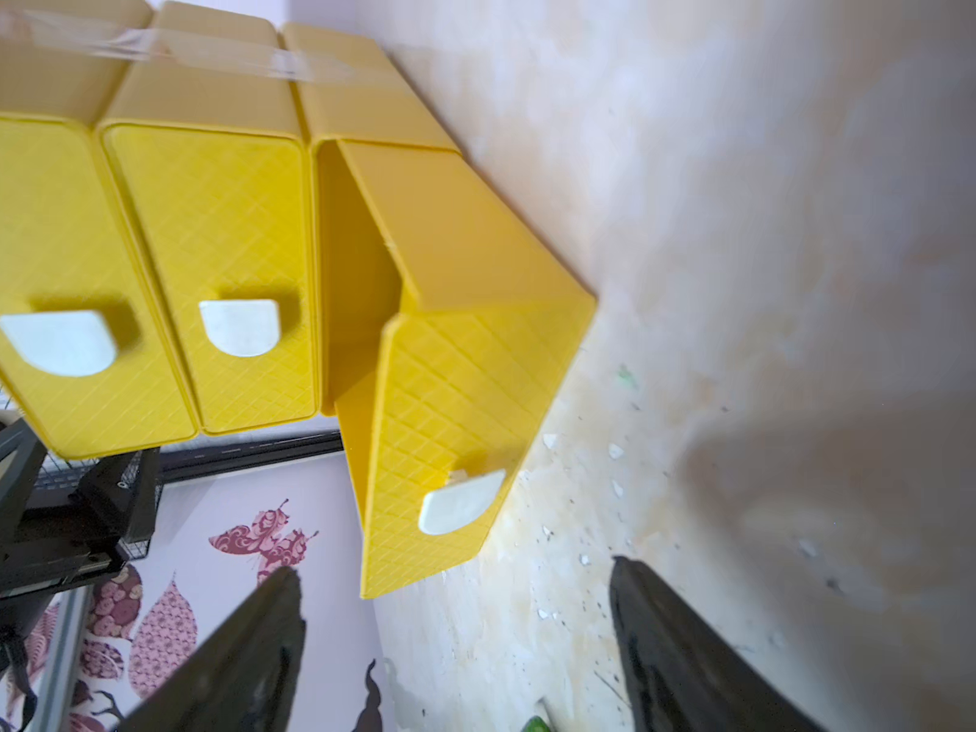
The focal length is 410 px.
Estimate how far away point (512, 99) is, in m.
0.170
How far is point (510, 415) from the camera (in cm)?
15.3
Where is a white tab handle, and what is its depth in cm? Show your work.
Pixel: (461, 507)
Edge pixels: (423, 533), (485, 473)
Apparent span = sqrt((485 - 423)^2 + (533 - 473)^2) = 86 px
Actual span ≈ 3.8 cm
Distance = focal length * actual span / apparent span = 410 * 3.8 / 86 = 18.1 cm
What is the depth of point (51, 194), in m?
0.156
